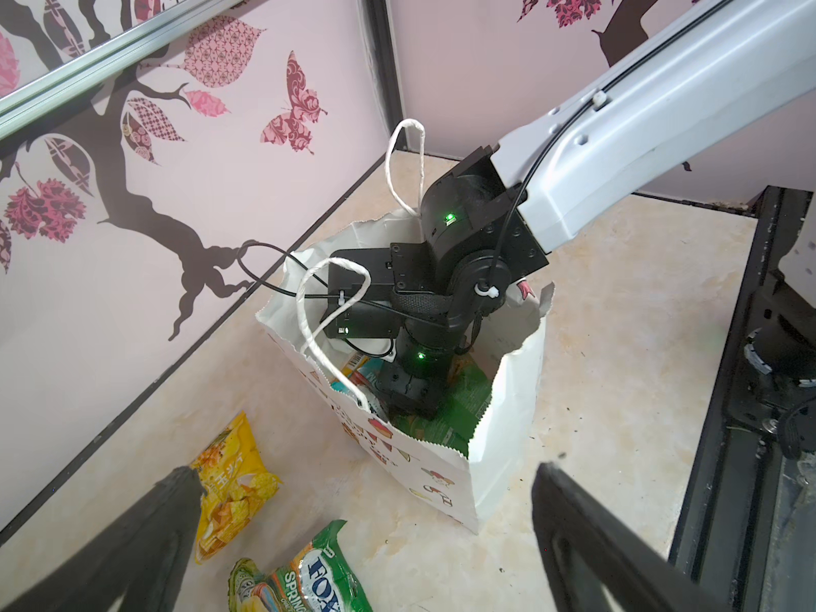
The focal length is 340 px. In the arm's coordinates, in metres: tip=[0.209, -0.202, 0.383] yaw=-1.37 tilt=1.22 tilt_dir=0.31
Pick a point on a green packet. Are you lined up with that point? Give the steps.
Green packet: pixel (316, 585)
Spot straight below the gripper: (456, 588)
Offset right in the image: about -0.137 m
Offset up in the image: about 0.003 m
Image right, in the arm's axes = (cos(yaw), sin(yaw)) = (cos(-1.37), sin(-1.37)) = (0.199, -0.980)
Image up, in the arm's axes = (-sin(yaw), cos(yaw)) = (0.980, 0.199)
Move = offset right * image right + offset up * image up = -0.137 * (0.199, -0.980) + 0.003 * (0.980, 0.199) = (-0.024, 0.135) m
Target = tip + move = (0.209, -0.202) + (-0.024, 0.135) = (0.185, -0.067) m
Length of the move = sqrt((-0.024)^2 + 0.135^2) = 0.137 m
Lined up (within 0.02 m)? 0.137 >= 0.02, so no
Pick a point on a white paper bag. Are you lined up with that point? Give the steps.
White paper bag: pixel (463, 485)
Spot straight below the gripper: (456, 588)
Offset right in the image: about 0.027 m
Offset up in the image: about 0.038 m
Image right, in the arm's axes = (cos(yaw), sin(yaw)) = (cos(-1.37), sin(-1.37)) = (0.199, -0.980)
Image up, in the arm's axes = (-sin(yaw), cos(yaw)) = (0.980, 0.199)
Move = offset right * image right + offset up * image up = 0.027 * (0.199, -0.980) + 0.038 * (0.980, 0.199) = (0.043, -0.019) m
Target = tip + move = (0.209, -0.202) + (0.043, -0.019) = (0.252, -0.221) m
Length of the move = sqrt(0.043^2 + (-0.019)^2) = 0.047 m
Lined up (within 0.02 m)? 0.047 >= 0.02, so no
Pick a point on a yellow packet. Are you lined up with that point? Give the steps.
Yellow packet: pixel (238, 483)
Spot straight below the gripper: (456, 588)
Offset right in the image: about -0.258 m
Offset up in the image: about 0.106 m
Image right, in the arm's axes = (cos(yaw), sin(yaw)) = (cos(-1.37), sin(-1.37)) = (0.199, -0.980)
Image up, in the arm's axes = (-sin(yaw), cos(yaw)) = (0.980, 0.199)
Move = offset right * image right + offset up * image up = -0.258 * (0.199, -0.980) + 0.106 * (0.980, 0.199) = (0.053, 0.274) m
Target = tip + move = (0.209, -0.202) + (0.053, 0.274) = (0.262, 0.072) m
Length of the move = sqrt(0.053^2 + 0.274^2) = 0.279 m
Lined up (within 0.02 m)? 0.279 >= 0.02, so no
